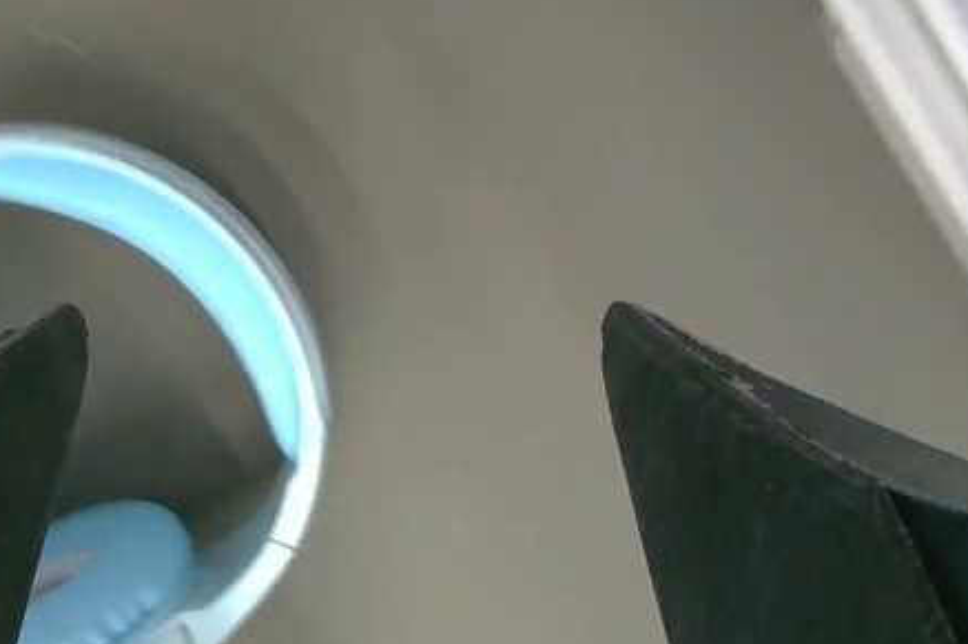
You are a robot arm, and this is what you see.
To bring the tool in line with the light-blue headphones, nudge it left.
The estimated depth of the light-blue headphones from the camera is 10 inches.
